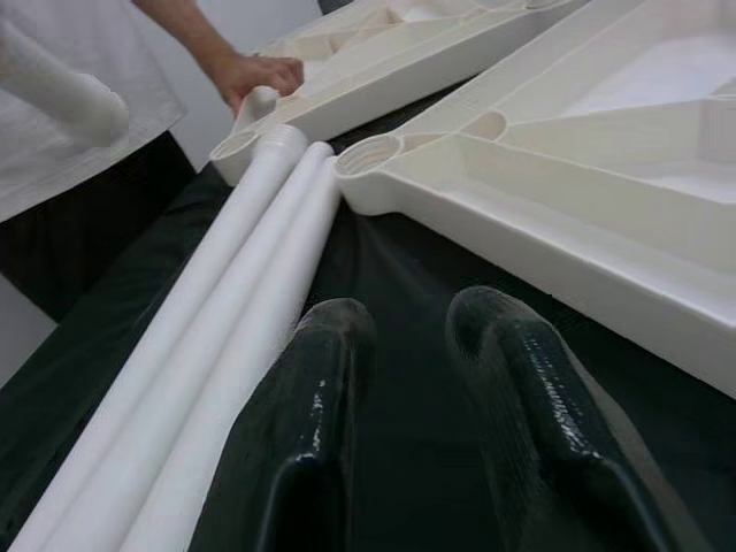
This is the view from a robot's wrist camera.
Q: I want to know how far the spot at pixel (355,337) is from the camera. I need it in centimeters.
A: 7.9 centimeters
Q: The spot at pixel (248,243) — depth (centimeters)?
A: 23.2 centimeters
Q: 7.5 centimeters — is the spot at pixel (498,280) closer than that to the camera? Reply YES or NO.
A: NO
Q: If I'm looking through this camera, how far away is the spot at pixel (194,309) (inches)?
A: 8.7 inches
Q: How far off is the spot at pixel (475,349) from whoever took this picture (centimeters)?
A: 8.2 centimeters
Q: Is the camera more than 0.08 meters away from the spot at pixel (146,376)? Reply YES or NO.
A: YES
